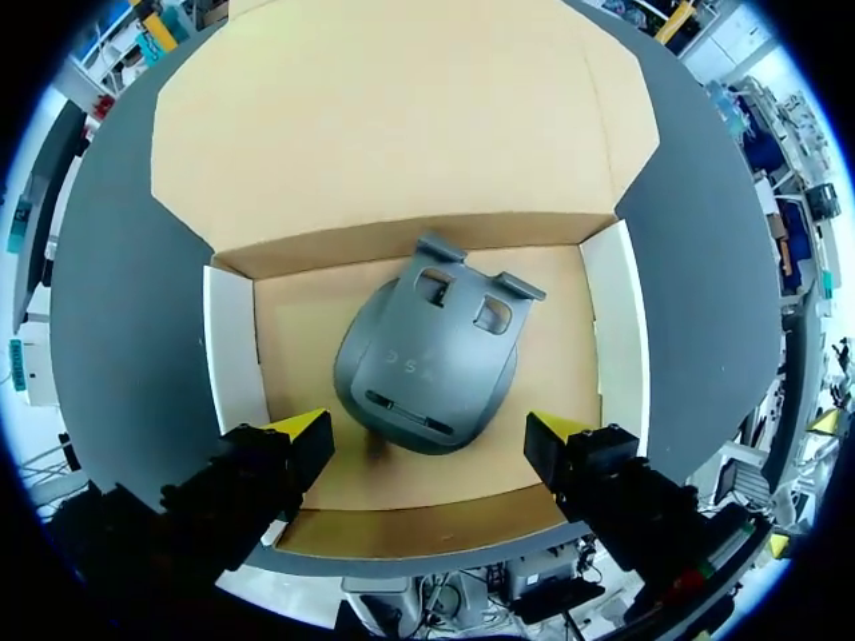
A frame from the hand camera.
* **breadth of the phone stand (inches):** 3.1
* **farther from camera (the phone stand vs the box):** phone stand
